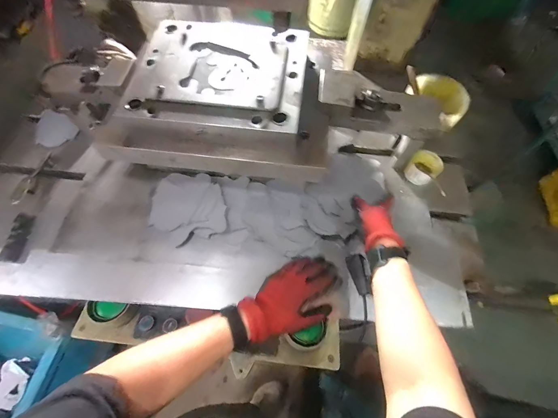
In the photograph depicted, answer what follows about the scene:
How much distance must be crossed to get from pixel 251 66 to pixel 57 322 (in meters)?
1.06

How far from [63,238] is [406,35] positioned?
97.0 cm

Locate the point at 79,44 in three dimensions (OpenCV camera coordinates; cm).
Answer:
(-58.0, -48.1, 77.3)

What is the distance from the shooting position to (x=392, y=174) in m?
0.67

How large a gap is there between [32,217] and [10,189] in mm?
71

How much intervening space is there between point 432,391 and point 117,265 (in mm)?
573

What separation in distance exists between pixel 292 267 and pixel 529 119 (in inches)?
85.00

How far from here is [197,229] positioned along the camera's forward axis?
0.56 metres

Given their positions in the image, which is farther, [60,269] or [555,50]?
[555,50]

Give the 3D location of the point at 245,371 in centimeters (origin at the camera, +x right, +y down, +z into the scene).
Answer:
(-14.7, 70.8, 115.5)

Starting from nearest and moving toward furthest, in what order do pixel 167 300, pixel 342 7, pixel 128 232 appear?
pixel 167 300 → pixel 128 232 → pixel 342 7

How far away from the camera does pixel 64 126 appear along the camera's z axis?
704 millimetres

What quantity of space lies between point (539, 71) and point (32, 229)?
2.54 meters

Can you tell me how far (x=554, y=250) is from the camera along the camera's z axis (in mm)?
1690

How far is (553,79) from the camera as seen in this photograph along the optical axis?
157.4cm

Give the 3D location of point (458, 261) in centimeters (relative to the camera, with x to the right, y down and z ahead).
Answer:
(35.9, 10.5, 53.0)

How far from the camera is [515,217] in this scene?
187.1 cm

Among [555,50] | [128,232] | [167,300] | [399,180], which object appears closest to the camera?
[167,300]

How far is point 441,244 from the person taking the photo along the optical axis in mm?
547

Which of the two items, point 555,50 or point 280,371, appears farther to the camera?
point 555,50

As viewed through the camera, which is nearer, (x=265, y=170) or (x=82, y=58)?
(x=265, y=170)

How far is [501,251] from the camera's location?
201.7 cm

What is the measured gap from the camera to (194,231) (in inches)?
22.10
